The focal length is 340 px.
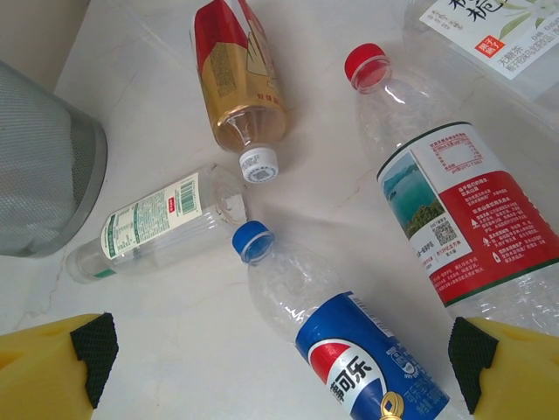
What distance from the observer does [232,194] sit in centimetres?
29.5

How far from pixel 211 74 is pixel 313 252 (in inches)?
6.86

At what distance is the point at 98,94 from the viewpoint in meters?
0.501

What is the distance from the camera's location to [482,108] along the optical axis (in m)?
0.246

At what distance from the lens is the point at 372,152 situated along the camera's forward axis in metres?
0.241

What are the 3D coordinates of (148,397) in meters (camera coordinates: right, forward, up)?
(-0.117, 0.310, -0.171)

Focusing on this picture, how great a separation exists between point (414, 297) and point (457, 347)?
0.150 metres

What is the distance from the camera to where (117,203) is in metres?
0.408

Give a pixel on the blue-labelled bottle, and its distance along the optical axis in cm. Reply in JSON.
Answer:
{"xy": [362, 363], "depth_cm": 17.9}

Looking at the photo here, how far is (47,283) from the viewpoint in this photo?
429mm

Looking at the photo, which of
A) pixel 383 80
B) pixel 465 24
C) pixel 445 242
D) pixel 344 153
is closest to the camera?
pixel 445 242

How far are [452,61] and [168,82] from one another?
0.330 meters

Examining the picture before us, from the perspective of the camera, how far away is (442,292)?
188 mm

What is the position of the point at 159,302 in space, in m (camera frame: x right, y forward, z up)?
(-0.116, 0.336, -0.090)

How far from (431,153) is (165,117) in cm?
32.1

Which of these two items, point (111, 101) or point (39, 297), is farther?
point (111, 101)

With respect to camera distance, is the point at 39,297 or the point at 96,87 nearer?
the point at 39,297

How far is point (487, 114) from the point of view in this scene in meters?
0.244
